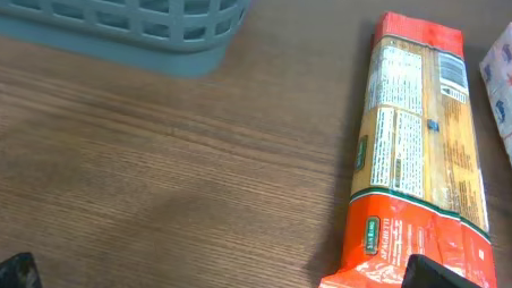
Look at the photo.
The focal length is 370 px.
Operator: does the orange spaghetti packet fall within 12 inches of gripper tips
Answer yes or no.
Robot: Yes
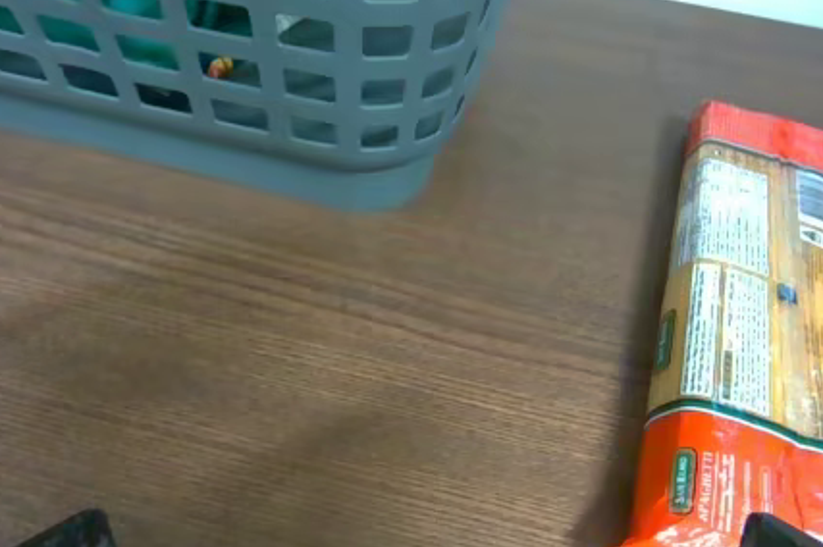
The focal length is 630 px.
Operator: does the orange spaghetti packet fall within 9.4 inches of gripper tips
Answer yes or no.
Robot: Yes
